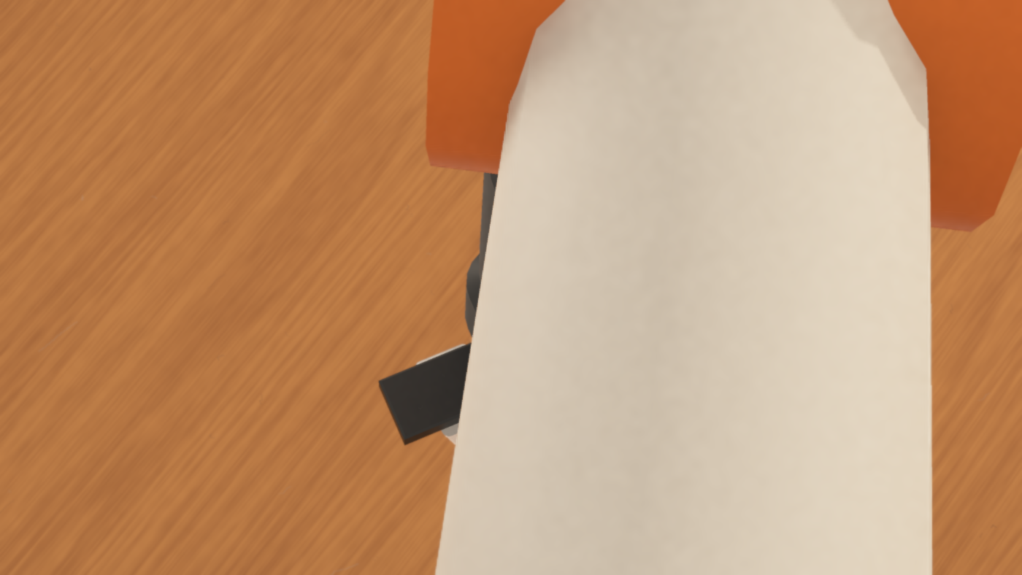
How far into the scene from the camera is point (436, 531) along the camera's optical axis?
1575 millimetres

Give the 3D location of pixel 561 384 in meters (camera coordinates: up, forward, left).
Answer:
(-0.010, 0.238, -0.005)

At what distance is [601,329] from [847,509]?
0.106ft

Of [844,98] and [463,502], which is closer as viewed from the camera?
[463,502]

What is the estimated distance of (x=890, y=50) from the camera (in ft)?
0.904

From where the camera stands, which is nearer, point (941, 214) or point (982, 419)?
point (941, 214)

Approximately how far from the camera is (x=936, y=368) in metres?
1.624

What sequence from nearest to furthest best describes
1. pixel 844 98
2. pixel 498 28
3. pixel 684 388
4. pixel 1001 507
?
pixel 684 388, pixel 844 98, pixel 498 28, pixel 1001 507

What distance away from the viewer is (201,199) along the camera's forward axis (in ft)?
5.431

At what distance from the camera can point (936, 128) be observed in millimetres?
288

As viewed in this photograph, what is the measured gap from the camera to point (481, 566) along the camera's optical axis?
0.231 m

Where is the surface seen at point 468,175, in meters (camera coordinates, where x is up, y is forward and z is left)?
(0.082, 1.667, 0.031)

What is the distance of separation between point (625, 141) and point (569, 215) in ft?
0.037

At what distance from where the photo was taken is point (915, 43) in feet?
0.925

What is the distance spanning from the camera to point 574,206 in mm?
254

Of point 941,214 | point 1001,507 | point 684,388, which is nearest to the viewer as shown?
point 684,388

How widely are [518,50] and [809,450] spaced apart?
78 mm

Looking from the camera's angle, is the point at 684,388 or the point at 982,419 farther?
the point at 982,419

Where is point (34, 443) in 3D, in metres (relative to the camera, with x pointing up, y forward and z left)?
(-0.108, 1.590, 0.331)

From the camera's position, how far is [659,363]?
0.769 feet

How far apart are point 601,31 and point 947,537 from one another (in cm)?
135.8

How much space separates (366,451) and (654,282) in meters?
1.361
